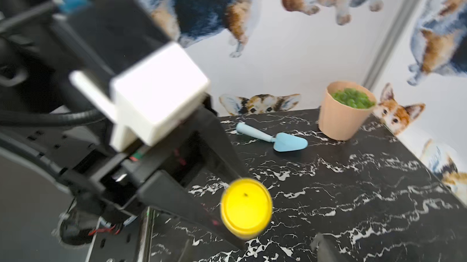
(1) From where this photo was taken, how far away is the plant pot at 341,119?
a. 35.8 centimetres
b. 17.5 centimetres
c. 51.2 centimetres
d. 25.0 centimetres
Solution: c
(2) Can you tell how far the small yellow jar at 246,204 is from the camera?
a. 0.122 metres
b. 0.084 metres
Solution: a
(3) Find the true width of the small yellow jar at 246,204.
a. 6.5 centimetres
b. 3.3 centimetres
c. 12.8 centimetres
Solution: b
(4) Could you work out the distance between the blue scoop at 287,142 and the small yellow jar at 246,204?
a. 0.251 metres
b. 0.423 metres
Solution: b
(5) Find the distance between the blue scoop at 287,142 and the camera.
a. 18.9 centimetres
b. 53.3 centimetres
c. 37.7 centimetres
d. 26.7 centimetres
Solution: b
